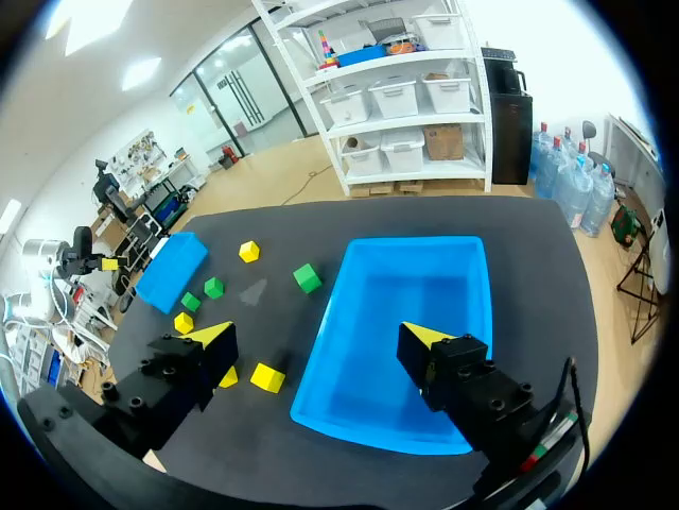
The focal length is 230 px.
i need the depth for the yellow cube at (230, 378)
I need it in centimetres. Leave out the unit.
27.8
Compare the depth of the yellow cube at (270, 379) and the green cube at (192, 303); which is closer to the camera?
yellow cube
